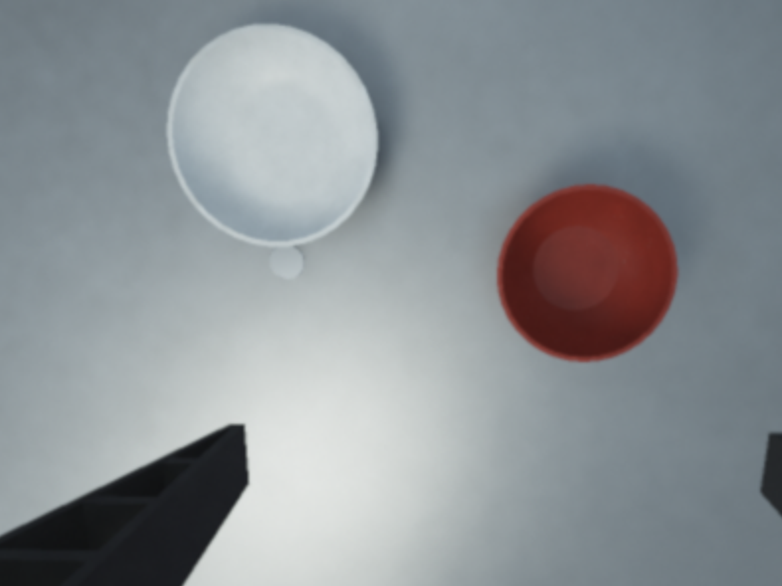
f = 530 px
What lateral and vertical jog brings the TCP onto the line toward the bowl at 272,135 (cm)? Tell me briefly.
Just 13.2 cm left and 8.7 cm up.
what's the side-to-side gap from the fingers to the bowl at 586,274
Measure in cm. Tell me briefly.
I'd say 7.3 cm right.
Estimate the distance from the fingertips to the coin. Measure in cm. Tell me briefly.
Looks like 28.6 cm.
